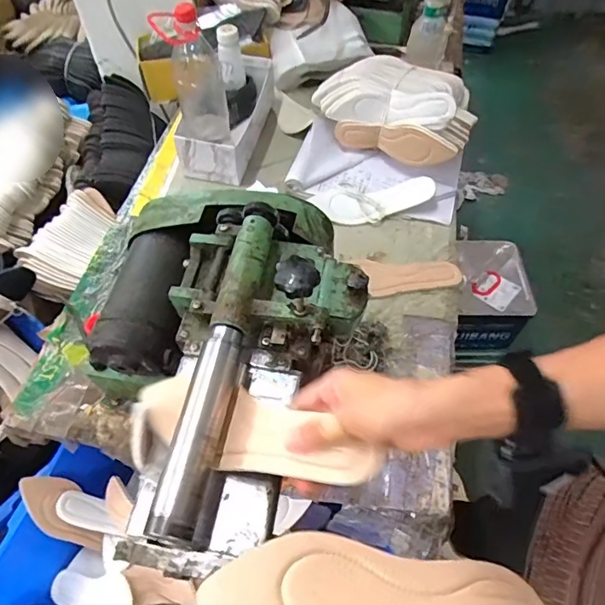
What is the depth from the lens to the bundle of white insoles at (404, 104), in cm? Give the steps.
Edges: (313, 94), (469, 137)
Physical span across the line of sight ≈ 30.6 cm
Span in the image = √((469 - 313)² + (137 - 94)²) = 162 px
Focal length ≈ 490 px
Depth = focal length · physical span / span in the image = 490 · 30.6 / 162 = 92.6 cm
